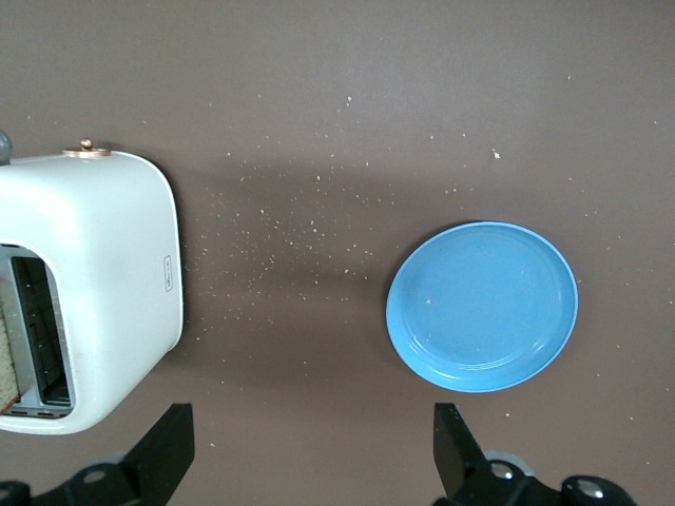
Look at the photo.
Not the length, the width: how wide is the round blue plate?
(a) 35.3 centimetres (b) 11.2 centimetres (c) 19.9 centimetres

c

What's the z-distance of the round blue plate from the camera?
(a) 44.5 centimetres (b) 24.7 centimetres

a

